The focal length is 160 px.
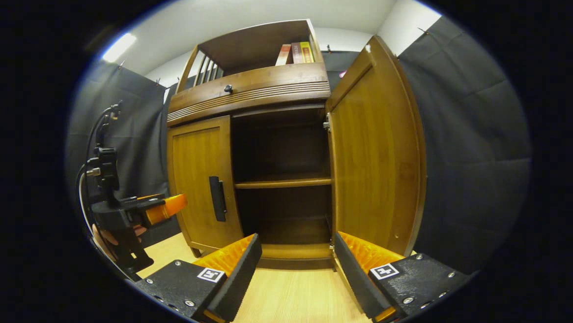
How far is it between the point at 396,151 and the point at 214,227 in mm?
560

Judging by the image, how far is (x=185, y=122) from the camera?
45.6cm

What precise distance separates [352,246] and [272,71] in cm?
51.8

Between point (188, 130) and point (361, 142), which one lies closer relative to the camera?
point (361, 142)

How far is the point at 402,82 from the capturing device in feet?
0.302

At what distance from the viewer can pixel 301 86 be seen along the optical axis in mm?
398

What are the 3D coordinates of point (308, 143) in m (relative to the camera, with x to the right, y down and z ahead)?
(0.109, -0.100, 0.760)

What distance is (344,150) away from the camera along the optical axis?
0.297 metres

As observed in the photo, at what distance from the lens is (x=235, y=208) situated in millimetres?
441

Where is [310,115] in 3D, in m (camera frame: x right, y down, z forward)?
(0.078, -0.170, 0.494)

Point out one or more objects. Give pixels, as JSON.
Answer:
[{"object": "light wood table", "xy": [295, 301]}]

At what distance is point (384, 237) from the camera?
140 millimetres

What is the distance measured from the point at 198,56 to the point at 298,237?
1.803 meters

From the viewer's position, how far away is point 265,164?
79.2 centimetres

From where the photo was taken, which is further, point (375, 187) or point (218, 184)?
point (218, 184)

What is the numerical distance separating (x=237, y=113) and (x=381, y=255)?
1.598 feet

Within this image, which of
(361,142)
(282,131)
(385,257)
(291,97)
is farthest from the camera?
(282,131)

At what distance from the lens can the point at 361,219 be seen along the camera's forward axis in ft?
0.714
